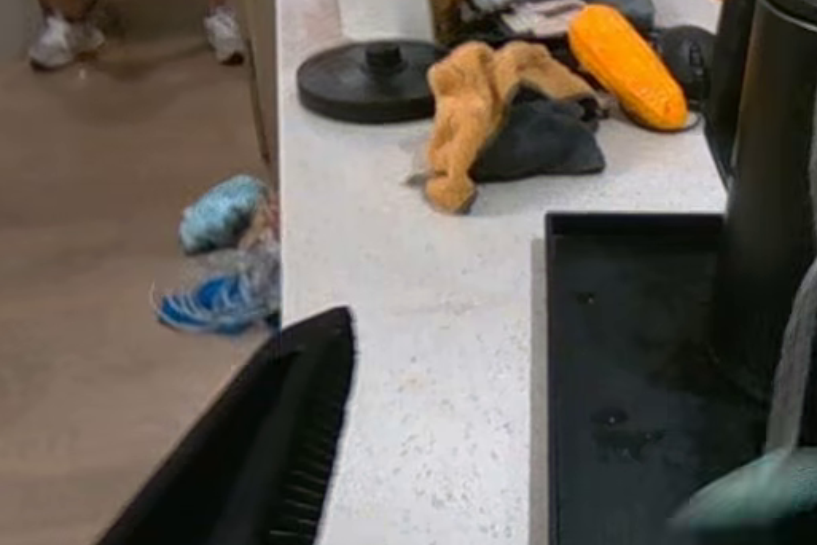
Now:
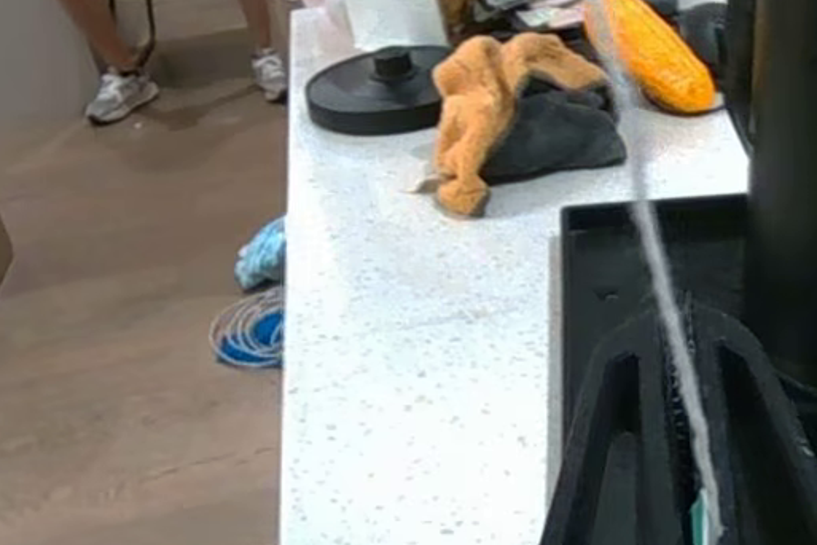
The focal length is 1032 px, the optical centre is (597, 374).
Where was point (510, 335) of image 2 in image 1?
[495, 328]
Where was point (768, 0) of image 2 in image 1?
[758, 53]
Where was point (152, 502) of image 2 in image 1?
[84, 459]
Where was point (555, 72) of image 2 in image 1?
[542, 82]
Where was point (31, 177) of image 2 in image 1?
out of view
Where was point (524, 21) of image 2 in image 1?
[510, 25]
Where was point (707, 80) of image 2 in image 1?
[681, 100]
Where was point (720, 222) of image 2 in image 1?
[691, 238]
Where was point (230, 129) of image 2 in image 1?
[178, 87]
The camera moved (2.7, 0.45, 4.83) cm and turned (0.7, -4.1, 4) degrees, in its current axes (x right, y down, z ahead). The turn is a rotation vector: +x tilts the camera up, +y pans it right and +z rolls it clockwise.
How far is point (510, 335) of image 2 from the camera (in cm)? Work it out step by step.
Same point in image 1: (495, 328)
Lens distortion: small
With the camera's turn undone = (495, 328) rotated by (-0.7, 4.1, -4) degrees = (567, 345)
Disparity in x = 567 - 510 = 57 px
Pixels from centre = 567 - 597 = -30 px
Depth = (focal length · move right - pixels from centre · move ahead) / disparity = (1032 · 2.7 - (-30) · 4.83) / 57 = (2786.4 - (-144.9)) / 57 = 2931.3 / 57 = 51.4 cm
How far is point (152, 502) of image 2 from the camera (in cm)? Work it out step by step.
Same point in image 1: (84, 459)
Lens distortion: small
With the camera's turn undone = (84, 459) rotated by (-0.7, 4.1, -4) degrees = (180, 501)
Disparity in x = 180 - 152 = 28 px
Pixels from centre = 180 - 597 = -417 px
Depth = (focal length · move right - pixels from centre · move ahead) / disparity = (1032 · 2.7 - (-417) · 4.83) / 28 = (2786.4 - (-2014.11)) / 28 = 4800.51 / 28 = 171.4 cm
